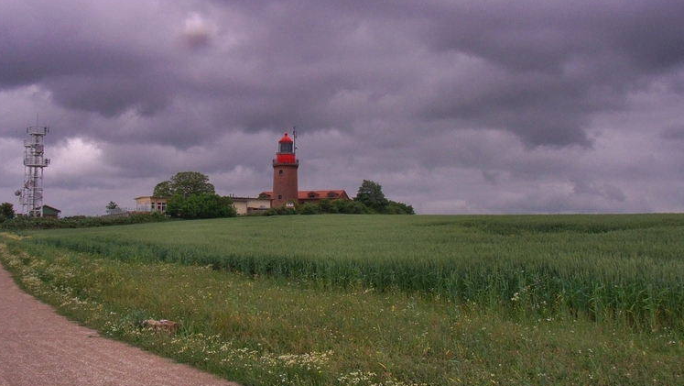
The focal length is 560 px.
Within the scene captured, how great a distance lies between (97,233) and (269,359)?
4804cm

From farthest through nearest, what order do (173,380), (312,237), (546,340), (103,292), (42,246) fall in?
(42,246)
(312,237)
(103,292)
(546,340)
(173,380)

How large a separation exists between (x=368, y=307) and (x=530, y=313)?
3312 mm

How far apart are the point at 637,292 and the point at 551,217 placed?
2383 centimetres

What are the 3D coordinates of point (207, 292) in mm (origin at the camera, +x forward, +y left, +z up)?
(13923, 3385, -2488)

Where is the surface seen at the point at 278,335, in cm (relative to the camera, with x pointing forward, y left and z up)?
(941, 107, -239)

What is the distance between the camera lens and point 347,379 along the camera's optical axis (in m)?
6.94

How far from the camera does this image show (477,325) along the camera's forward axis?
9.74 meters

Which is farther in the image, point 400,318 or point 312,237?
point 312,237

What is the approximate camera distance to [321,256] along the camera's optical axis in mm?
18663

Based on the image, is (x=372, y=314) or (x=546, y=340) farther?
(x=372, y=314)

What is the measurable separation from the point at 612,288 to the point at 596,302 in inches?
18.8

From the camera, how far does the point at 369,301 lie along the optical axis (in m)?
12.7

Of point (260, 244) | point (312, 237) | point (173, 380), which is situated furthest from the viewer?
point (312, 237)

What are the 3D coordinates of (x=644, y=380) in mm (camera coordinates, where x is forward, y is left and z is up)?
(6807, -3474, -2160)

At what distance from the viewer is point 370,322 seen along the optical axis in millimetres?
10215

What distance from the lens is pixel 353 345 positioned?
28.5 ft

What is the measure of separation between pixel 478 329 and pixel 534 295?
331cm

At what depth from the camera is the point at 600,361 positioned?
758 centimetres

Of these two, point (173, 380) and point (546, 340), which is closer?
point (173, 380)

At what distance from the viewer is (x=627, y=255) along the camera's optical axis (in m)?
15.7

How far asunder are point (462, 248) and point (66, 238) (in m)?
36.8

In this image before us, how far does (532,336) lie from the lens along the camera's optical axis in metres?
8.93
